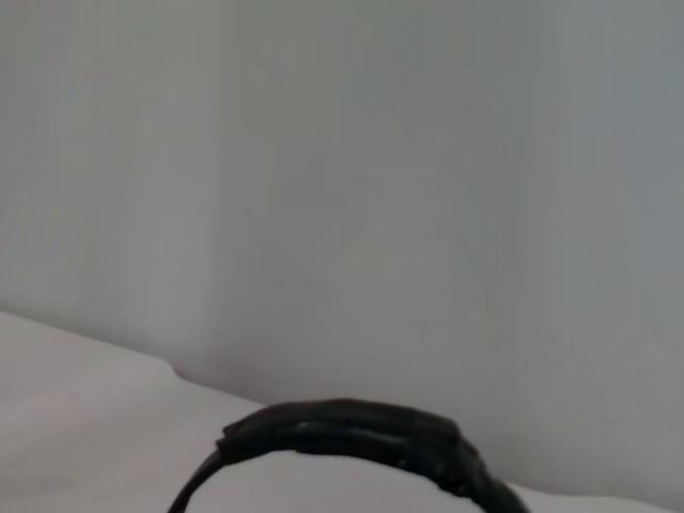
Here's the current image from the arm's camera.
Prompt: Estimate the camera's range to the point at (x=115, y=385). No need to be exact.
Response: 55 centimetres

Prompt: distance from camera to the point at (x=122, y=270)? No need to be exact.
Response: 63 centimetres

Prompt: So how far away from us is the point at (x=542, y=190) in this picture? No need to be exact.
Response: 41 centimetres

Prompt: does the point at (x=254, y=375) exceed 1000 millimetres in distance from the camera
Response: No

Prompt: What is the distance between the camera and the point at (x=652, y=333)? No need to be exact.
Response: 40 centimetres

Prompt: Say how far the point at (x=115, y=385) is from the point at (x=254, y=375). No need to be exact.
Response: 11 centimetres

